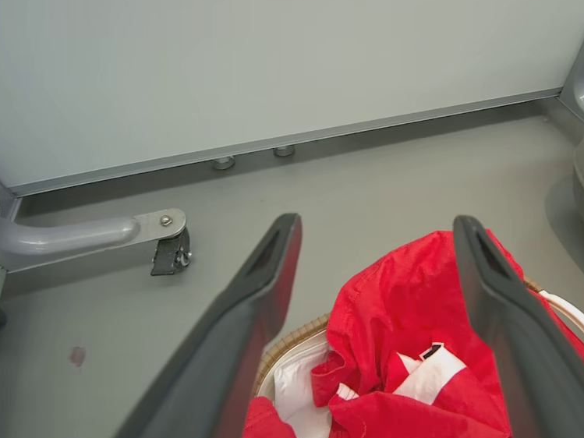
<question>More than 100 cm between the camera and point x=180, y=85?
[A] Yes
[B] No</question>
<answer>[B]</answer>
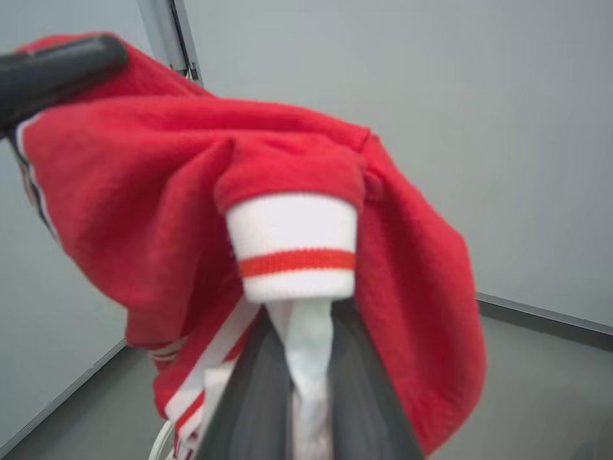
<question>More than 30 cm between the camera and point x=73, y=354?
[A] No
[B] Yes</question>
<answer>[B]</answer>
